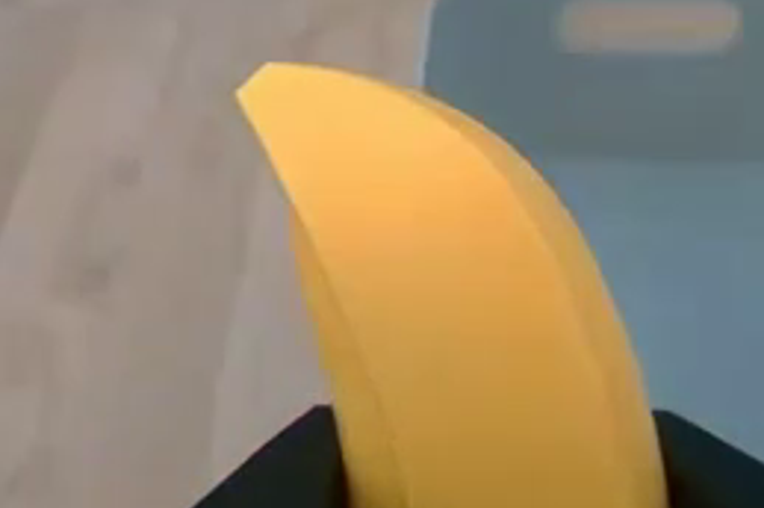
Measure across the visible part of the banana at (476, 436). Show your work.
Real span ≈ 2.9 cm
Opposite edges: (343, 455), (650, 412)
Span in pixels = √((650 − 343)² + (455 − 412)²) = 310 px
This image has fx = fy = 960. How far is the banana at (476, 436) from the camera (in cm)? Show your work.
Depth = focal length × real span ÷ span in pixels = 960 × 2.9 ÷ 310 = 9.0 cm
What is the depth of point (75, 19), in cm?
43.9
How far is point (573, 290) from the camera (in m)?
0.088
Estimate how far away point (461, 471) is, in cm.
8.3
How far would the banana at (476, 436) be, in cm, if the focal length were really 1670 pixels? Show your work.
Depth = focal length × real span ÷ span in pixels = 1670 × 2.9 ÷ 310 = 15.6 cm
